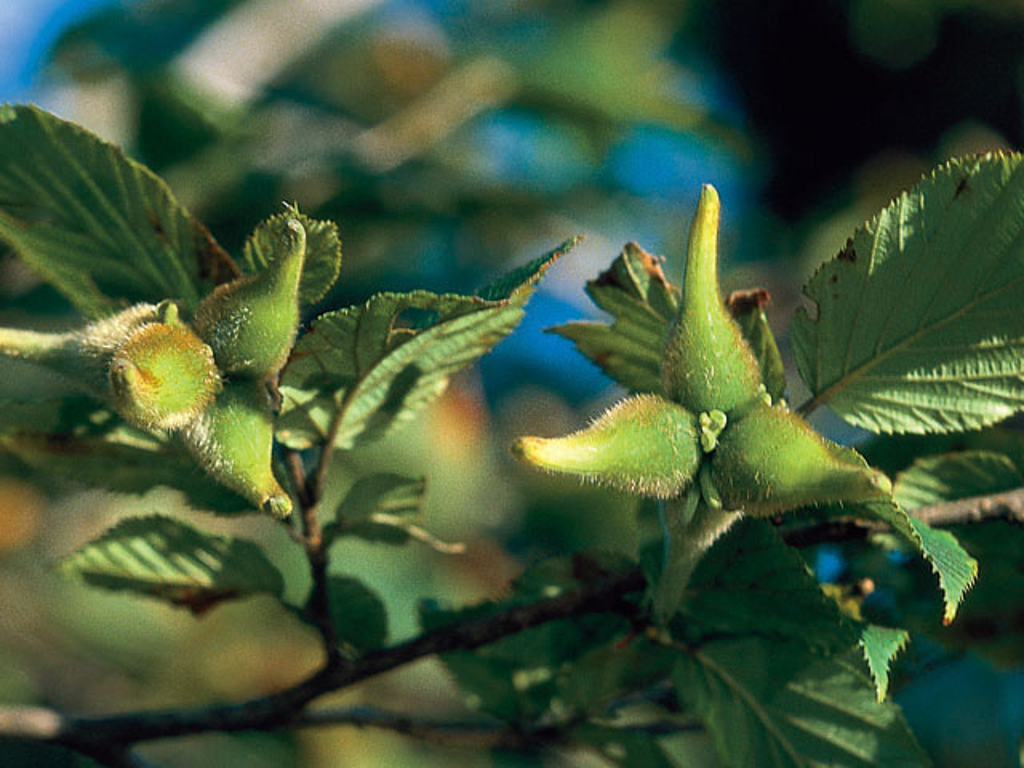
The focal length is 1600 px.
Question: What is the longest dimension of the hairy nut casing at (708,330)?
Answer: ~36 millimeters

